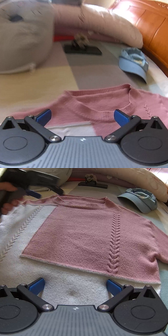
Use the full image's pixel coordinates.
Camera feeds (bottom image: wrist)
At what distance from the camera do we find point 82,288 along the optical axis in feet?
0.451

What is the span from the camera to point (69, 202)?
28.0 cm

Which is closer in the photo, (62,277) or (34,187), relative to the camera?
(62,277)

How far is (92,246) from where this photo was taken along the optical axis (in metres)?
0.183

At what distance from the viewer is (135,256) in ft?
0.578

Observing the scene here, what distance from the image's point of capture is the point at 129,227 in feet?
0.750

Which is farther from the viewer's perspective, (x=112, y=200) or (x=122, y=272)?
(x=112, y=200)

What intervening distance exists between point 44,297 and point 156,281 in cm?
19.9

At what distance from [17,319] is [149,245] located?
25.0cm

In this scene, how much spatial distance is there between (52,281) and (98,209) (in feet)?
0.777

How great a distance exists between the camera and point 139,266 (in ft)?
0.536

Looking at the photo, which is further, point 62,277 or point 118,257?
point 118,257

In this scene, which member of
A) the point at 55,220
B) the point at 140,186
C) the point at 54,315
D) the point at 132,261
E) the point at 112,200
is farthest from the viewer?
the point at 140,186

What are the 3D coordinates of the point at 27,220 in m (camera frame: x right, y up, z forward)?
(-0.162, 0.095, 0.235)

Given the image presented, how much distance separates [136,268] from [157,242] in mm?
125

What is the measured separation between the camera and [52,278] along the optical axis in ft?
0.470

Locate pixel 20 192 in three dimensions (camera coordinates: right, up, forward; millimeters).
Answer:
(-140, 141, 154)

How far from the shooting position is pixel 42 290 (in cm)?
13.0

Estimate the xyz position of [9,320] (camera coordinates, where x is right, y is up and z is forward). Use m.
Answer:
(-0.040, -0.038, 0.030)

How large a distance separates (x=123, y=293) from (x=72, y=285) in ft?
0.284

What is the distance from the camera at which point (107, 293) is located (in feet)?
0.442

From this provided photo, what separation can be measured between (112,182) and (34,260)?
690 millimetres

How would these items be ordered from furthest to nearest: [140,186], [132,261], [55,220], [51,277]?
[140,186], [55,220], [132,261], [51,277]
